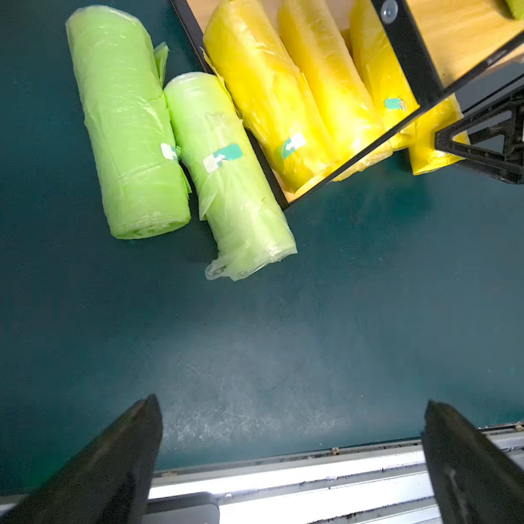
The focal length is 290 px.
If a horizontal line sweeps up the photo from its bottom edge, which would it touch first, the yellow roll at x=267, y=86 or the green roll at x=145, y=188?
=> The green roll
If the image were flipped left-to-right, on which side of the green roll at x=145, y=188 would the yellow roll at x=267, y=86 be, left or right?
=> Left
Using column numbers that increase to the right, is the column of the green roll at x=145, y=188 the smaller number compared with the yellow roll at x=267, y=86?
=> Yes
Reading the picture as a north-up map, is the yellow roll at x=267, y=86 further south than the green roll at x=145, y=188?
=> No
